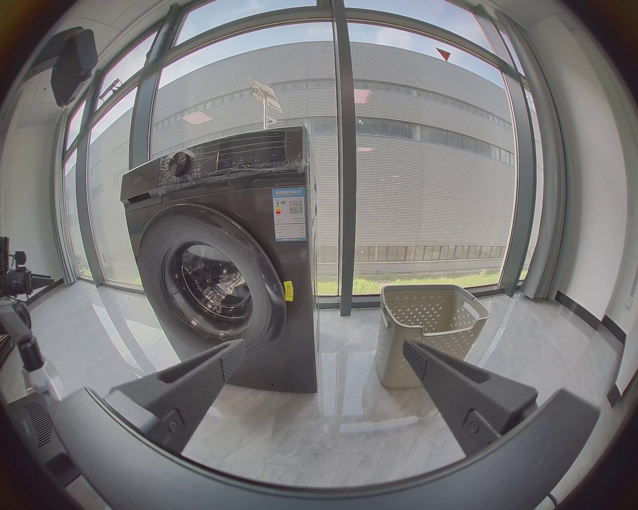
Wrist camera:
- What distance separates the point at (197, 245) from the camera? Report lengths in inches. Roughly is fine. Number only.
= 16
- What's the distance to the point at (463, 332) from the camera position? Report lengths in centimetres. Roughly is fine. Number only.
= 42
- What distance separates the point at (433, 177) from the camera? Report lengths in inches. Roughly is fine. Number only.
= 33
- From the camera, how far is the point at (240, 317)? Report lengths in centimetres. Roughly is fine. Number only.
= 47
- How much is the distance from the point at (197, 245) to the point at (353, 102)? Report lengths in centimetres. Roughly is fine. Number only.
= 89
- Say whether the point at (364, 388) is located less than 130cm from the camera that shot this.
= Yes.
